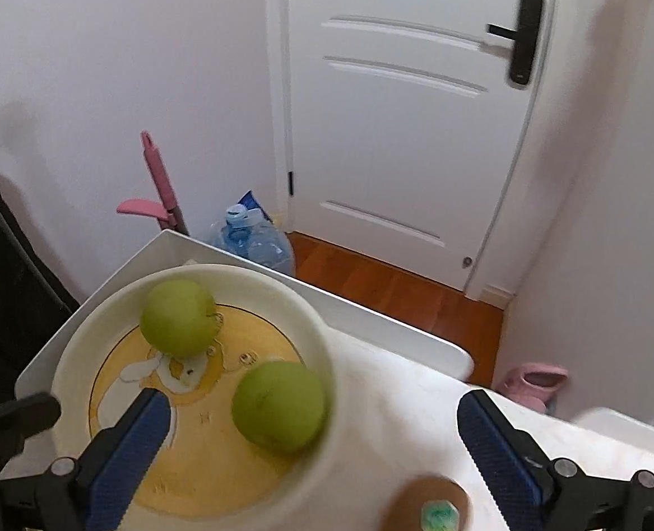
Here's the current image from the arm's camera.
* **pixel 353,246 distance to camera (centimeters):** 138.3
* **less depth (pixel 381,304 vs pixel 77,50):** pixel 77,50
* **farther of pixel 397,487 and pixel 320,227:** pixel 320,227
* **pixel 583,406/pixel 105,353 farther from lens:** pixel 583,406
